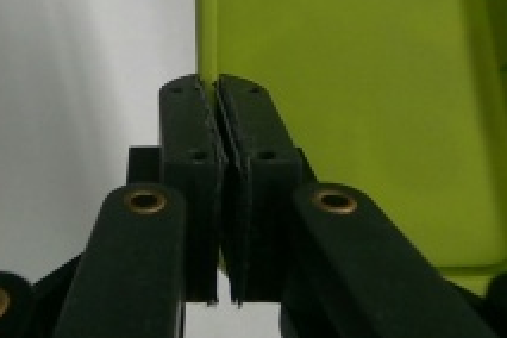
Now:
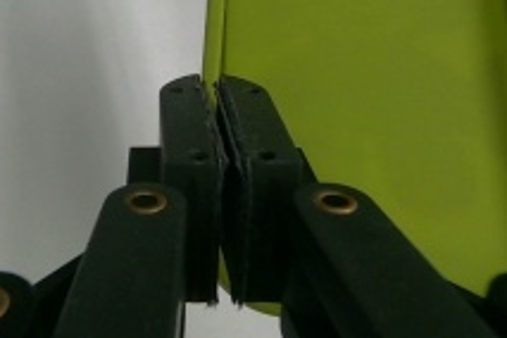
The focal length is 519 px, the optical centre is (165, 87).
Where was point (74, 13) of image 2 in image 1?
[49, 12]
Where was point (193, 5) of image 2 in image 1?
[169, 6]
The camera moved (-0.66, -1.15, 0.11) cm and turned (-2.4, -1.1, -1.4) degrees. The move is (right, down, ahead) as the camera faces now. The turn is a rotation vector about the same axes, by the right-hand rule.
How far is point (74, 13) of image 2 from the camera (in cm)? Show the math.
Match in image 1: (49, 12)
Lens distortion: small
Corrected for the turn = (49, 12) rotated by (2.4, 1.1, 1.4) degrees = (61, -13)
Disparity in y = -13 - 13 = -26 px
Pixels from centre = -13 - 87 = -100 px
Depth = (focal length * move down - pixels from centre * move ahead) / disparity = (519 * (-1.15) - (-100) * 0.11) / (-26) = (-596.85 - (-11)) / (-26) = -585.85 / (-26) = 22.5 cm
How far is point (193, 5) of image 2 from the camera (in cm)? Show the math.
Match in image 1: (169, 6)
Lens distortion: small
Corrected for the turn = (169, 6) rotated by (2.4, 1.1, 1.4) degrees = (181, -16)
Disparity in y = -16 - 5 = -21 px
Pixels from centre = -16 - 87 = -103 px
Depth = (focal length * move down - pixels from centre * move ahead) / disparity = (519 * (-1.15) - (-103) * 0.11) / (-21) = (-596.85 - (-11.33)) / (-21) = -585.52 / (-21) = 27.9 cm
